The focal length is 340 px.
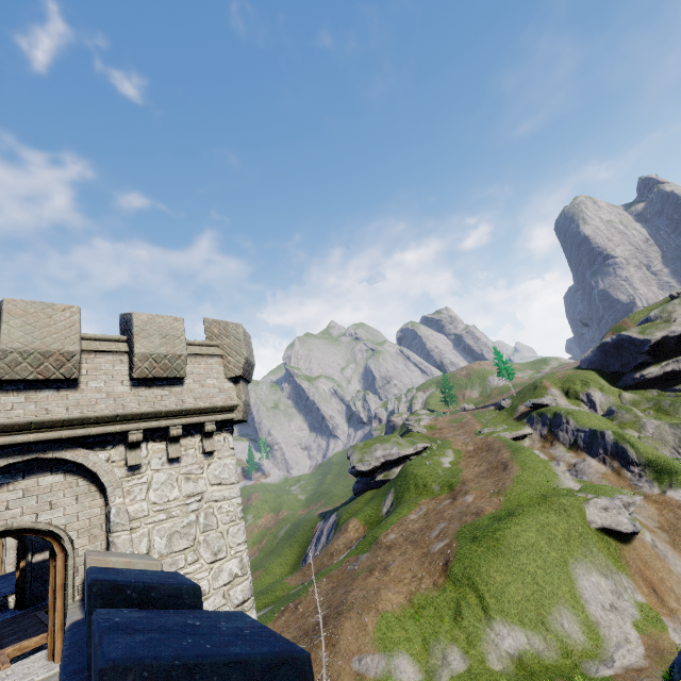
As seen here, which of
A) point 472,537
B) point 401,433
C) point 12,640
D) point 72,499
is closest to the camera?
point 72,499

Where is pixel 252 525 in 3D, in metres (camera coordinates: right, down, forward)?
(-19.80, 41.65, 76.81)

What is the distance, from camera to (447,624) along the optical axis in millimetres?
22031

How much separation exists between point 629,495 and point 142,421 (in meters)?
34.9

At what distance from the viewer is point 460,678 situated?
19375 millimetres

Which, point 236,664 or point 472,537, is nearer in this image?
point 236,664

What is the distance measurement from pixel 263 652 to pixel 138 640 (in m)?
0.82

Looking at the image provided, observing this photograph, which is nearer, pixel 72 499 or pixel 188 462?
pixel 72 499

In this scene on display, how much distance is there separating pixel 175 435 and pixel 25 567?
9.58m

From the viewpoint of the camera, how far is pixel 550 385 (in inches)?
2366

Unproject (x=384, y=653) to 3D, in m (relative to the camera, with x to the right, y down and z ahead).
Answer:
(2.70, 19.17, 20.83)

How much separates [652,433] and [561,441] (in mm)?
10861

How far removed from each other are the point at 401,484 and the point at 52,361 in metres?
42.7

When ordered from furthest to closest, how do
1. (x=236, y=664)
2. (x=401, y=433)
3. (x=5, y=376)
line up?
(x=401, y=433), (x=5, y=376), (x=236, y=664)

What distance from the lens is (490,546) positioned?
2506cm

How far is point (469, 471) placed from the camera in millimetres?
40062

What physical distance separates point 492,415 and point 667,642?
145 feet

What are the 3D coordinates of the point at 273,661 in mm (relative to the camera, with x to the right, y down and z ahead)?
(-448, 2160, 2293)

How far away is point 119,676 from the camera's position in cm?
187

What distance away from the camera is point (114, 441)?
871cm

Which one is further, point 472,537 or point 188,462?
point 472,537

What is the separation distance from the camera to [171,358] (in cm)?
956

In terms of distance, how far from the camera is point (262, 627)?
290 cm
